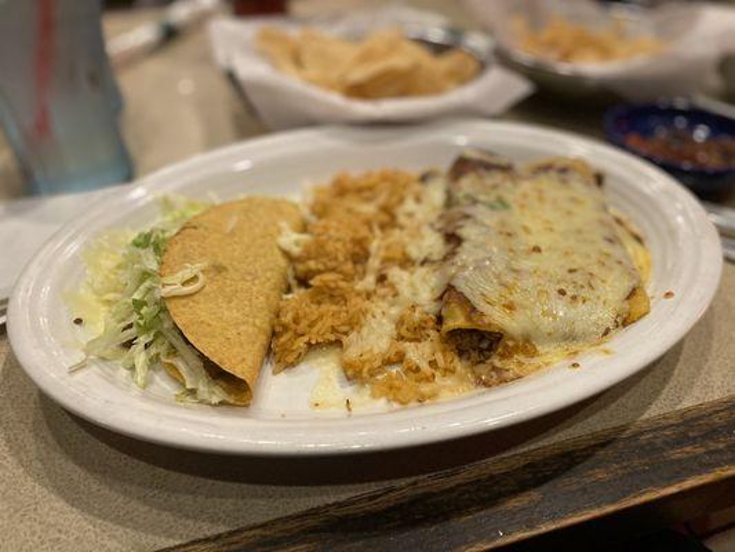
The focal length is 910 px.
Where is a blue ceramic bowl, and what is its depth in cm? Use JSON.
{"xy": [679, 124], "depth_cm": 58.2}
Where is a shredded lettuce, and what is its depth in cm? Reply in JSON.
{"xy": [145, 307], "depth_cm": 40.8}
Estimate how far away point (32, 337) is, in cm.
38.5
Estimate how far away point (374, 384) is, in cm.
40.2
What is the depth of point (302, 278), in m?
0.457
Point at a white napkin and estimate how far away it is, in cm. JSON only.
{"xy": [337, 108], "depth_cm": 54.4}
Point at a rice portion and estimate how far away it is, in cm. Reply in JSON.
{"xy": [373, 283], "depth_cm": 44.8}
